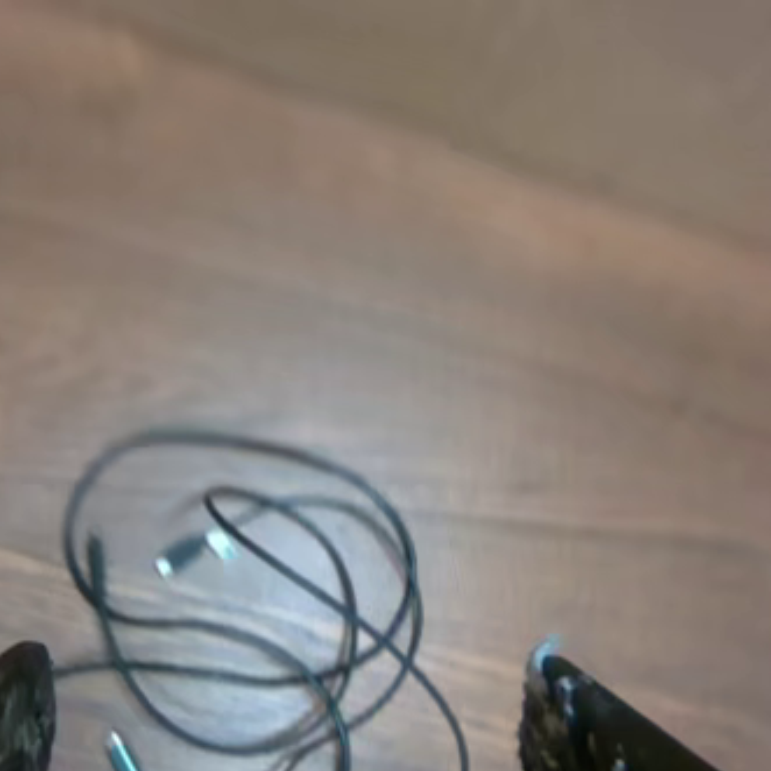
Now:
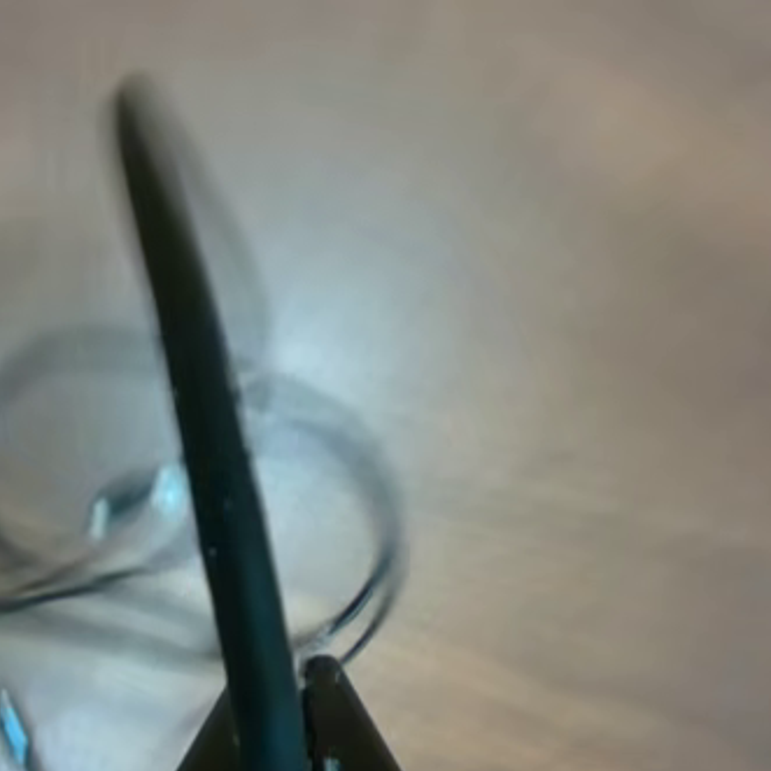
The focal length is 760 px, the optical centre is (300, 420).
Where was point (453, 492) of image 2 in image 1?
[460, 523]
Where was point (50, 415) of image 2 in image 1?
[126, 498]
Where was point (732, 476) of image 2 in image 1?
[698, 483]
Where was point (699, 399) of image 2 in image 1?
[650, 424]
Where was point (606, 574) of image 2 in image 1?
[610, 579]
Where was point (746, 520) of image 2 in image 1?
[722, 520]
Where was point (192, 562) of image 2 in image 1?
[252, 602]
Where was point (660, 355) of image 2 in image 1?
[607, 393]
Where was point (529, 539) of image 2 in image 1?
[534, 556]
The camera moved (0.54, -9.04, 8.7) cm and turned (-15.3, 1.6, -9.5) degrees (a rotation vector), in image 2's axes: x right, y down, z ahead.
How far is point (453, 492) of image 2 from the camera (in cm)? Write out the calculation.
Match in image 1: (460, 523)
Lens distortion: small
With the camera's turn undone = (460, 523) rotated by (15.3, -1.6, 9.5) degrees = (435, 343)
Disparity in y = 343 - 492 = -149 px
Pixels from centre = 343 - 420 = -77 px
Depth = (focal length * move down - pixels from centre * move ahead) / disparity = (760 * (-9.04) - (-77) * 8.7) / (-149) = (-6870.4 - (-669.9)) / (-149) = -6200.5 / (-149) = 41.6 cm
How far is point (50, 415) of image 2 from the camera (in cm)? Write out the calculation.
Match in image 1: (126, 498)
Lens distortion: small
With the camera's turn undone = (126, 498) rotated by (15.3, -1.6, 9.5) degrees = (107, 262)
Disparity in y = 262 - 415 = -153 px
Pixels from centre = 262 - 420 = -158 px
Depth = (focal length * move down - pixels from centre * move ahead) / disparity = (760 * (-9.04) - (-158) * 8.7) / (-153) = (-6870.4 - (-1374.6)) / (-153) = -5495.8 / (-153) = 35.9 cm
